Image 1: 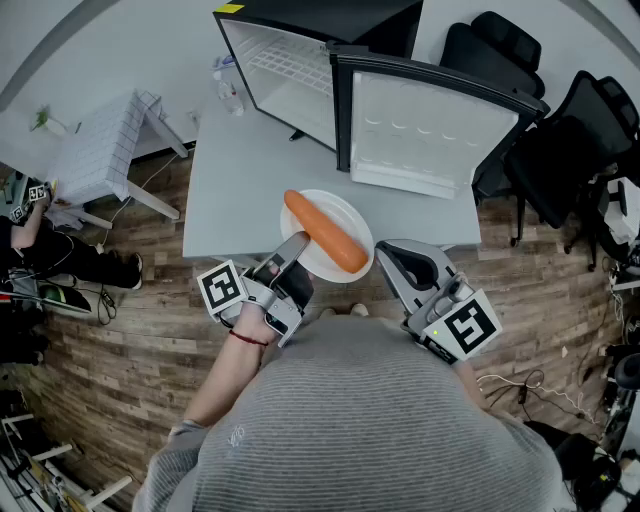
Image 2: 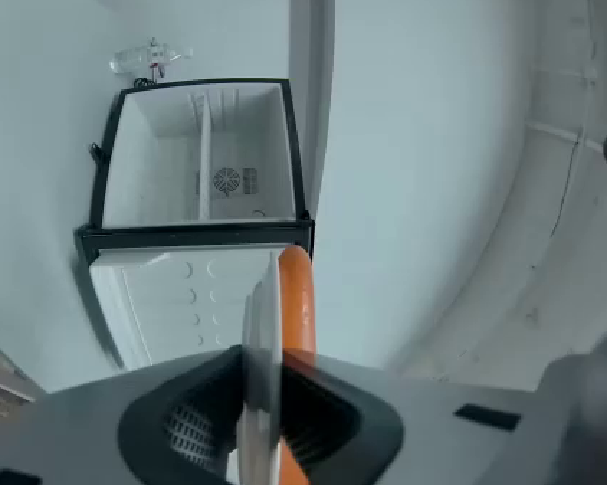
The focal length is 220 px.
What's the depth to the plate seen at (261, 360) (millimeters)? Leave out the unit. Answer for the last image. 96
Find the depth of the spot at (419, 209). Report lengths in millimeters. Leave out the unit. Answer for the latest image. 1261
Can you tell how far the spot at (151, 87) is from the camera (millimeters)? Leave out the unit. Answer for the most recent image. 400
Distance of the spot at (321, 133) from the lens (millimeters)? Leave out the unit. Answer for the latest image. 972
